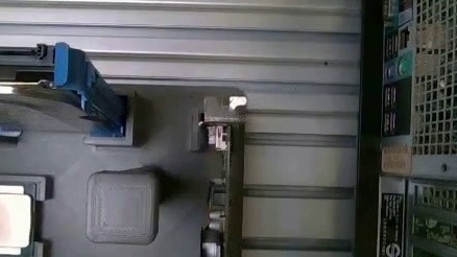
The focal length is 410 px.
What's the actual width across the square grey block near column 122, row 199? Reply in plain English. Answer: It's about 28mm across.
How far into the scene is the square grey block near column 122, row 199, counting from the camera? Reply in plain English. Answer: Close to 166mm.
